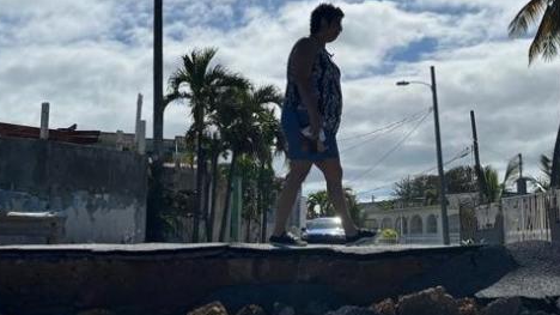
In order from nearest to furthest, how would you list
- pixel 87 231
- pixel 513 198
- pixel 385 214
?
pixel 87 231 → pixel 513 198 → pixel 385 214

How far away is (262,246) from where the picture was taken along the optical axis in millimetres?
5984

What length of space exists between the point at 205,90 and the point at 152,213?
919 cm

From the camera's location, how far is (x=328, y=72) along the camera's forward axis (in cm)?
646

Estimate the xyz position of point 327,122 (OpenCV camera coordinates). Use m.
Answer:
(0.32, -0.24, 6.46)

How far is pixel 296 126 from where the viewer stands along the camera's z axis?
20.8 ft

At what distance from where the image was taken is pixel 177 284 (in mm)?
5857

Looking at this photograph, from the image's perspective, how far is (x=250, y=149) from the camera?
3212cm

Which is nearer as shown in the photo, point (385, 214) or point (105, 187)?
point (105, 187)

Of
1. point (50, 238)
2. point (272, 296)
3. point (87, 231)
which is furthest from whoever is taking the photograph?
point (87, 231)

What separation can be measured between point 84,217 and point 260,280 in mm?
12026

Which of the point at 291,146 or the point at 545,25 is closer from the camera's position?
the point at 291,146

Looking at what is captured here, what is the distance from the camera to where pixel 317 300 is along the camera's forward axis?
5.57 m

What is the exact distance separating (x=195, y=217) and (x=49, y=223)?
63.6ft

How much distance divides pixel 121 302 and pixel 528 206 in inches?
650

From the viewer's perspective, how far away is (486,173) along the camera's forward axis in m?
50.5

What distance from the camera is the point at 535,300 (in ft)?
16.7

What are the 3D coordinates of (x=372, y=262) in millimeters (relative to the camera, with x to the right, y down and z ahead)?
(563, 635, 5741)

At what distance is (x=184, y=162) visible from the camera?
1438 inches

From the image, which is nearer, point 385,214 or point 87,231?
point 87,231

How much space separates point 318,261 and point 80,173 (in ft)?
40.4

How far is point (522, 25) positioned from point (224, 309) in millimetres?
27426

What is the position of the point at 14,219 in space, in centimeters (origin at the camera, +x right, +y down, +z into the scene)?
(-275, 64, 1002)
